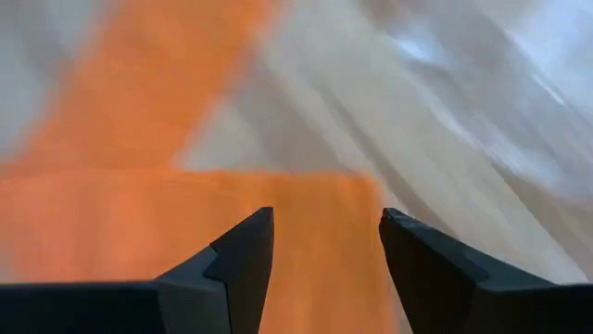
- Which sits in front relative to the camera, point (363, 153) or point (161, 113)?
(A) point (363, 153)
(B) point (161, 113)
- A
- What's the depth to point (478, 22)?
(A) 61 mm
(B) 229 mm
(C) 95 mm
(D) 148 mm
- D
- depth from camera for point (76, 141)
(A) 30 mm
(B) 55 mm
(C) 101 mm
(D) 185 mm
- D
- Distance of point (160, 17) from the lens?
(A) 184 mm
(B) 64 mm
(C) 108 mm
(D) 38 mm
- A
